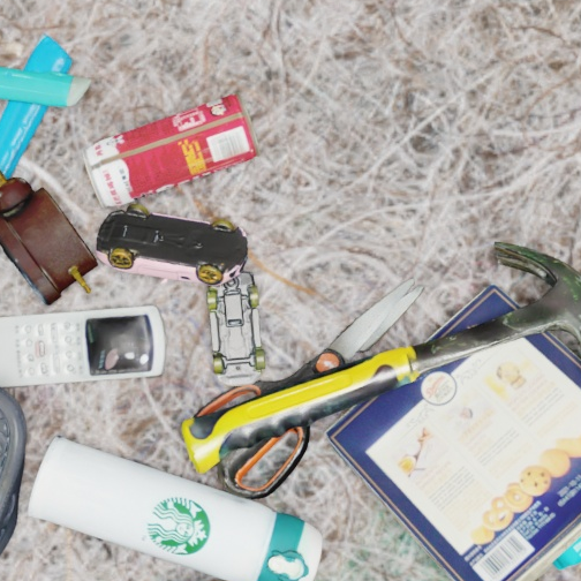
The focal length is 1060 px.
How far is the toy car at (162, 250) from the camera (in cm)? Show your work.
Endpoints: (98, 232), (247, 260)
Physical size ~ 12.0 cm
Apparent size = sqrt((247 - 98)**2 + (260 - 232)**2) = 152 px
Distance = focal length * physical size / apparent size = 1060 * 12.0 / 152 = 83.7 cm
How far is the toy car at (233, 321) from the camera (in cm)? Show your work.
Endpoints: (231, 277), (242, 385)
Physical size ~ 8.7 cm
Apparent size = sqrt((242 - 231)**2 + (385 - 277)**2) = 109 px
Distance = focal length * physical size / apparent size = 1060 * 8.7 / 109 = 84.6 cm
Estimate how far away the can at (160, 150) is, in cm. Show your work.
Endpoints: (89, 179), (249, 121)
Physical size ~ 13.5 cm
Apparent size = sqrt((249 - 89)**2 + (179 - 121)**2) = 170 px
Distance = focal length * physical size / apparent size = 1060 * 13.5 / 170 = 84.2 cm
